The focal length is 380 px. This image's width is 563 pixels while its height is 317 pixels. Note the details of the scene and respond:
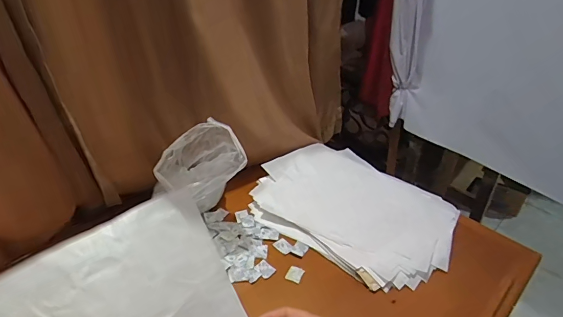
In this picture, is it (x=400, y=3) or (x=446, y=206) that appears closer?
(x=446, y=206)

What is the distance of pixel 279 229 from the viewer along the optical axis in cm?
84.0

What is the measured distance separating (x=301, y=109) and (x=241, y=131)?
0.212 m

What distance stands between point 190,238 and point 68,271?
0.338 ft

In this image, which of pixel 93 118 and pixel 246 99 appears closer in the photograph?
pixel 93 118

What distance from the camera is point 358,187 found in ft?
2.949

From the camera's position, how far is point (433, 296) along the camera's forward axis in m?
0.706

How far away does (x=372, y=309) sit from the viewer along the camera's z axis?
698mm

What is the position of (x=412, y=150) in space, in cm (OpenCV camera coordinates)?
(56.8, -3.3, 166.1)

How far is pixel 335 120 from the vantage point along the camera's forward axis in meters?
1.267

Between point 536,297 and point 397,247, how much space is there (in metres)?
1.058

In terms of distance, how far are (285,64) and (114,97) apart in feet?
1.283

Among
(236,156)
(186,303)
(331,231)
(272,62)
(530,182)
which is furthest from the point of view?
(530,182)

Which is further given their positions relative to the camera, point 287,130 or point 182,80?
point 287,130

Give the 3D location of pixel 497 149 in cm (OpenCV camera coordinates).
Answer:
(57.9, -2.3, 102.4)

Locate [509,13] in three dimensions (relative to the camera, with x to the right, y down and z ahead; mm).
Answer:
(428, -273, 724)

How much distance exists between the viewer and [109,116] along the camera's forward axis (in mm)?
778

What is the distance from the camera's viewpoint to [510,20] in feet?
2.384

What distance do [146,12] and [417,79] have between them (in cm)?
76.2

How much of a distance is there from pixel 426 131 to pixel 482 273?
558 millimetres

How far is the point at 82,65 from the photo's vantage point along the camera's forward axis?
0.694 m

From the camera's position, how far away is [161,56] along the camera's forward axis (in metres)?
0.738

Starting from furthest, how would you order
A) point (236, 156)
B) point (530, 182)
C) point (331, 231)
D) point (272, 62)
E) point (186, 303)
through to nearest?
point (530, 182) → point (272, 62) → point (331, 231) → point (236, 156) → point (186, 303)
